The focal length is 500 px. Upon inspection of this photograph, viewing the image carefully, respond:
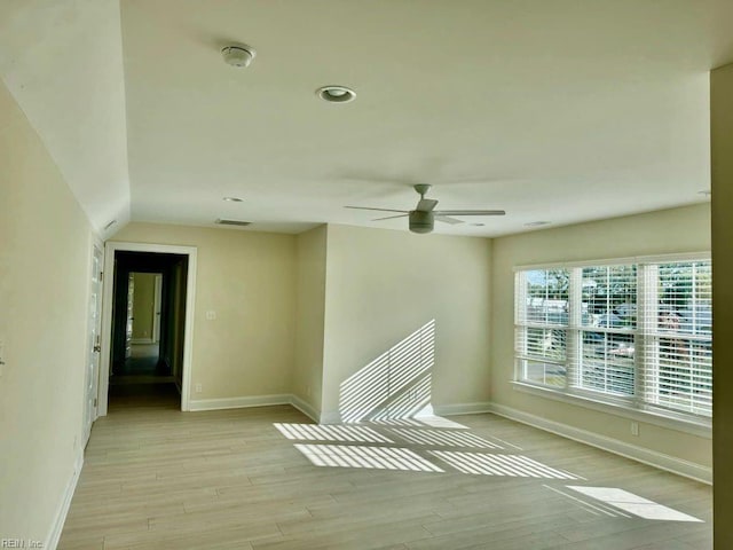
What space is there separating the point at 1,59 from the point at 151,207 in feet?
13.8

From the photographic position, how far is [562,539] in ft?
10.8

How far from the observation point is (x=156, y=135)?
292cm

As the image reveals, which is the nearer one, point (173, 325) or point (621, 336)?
point (621, 336)

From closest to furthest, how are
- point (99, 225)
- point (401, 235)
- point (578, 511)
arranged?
1. point (578, 511)
2. point (99, 225)
3. point (401, 235)

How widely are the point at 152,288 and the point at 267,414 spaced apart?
9726 mm

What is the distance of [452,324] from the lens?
22.8 ft

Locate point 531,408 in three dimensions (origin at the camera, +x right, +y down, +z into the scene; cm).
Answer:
(211, 170, 636)

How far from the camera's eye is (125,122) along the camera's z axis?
2.67 m

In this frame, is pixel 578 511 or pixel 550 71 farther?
pixel 578 511

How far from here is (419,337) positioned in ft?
22.1

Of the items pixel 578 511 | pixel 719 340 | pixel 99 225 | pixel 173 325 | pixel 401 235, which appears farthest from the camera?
pixel 173 325

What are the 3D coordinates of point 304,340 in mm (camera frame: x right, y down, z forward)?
(-858, 905, 6848)

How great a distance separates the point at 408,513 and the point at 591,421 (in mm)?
2882

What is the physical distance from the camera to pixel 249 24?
1.73 meters

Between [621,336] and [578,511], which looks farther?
[621,336]

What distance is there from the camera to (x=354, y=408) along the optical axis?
6.33 meters

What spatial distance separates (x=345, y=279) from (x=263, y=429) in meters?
2.04

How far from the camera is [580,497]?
4.01m

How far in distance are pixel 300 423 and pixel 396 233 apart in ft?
8.91

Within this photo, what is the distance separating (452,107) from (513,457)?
3.84 metres

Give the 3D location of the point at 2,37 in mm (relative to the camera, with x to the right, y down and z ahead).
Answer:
(-935, -611, 1280)

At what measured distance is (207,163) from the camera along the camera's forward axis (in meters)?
3.55
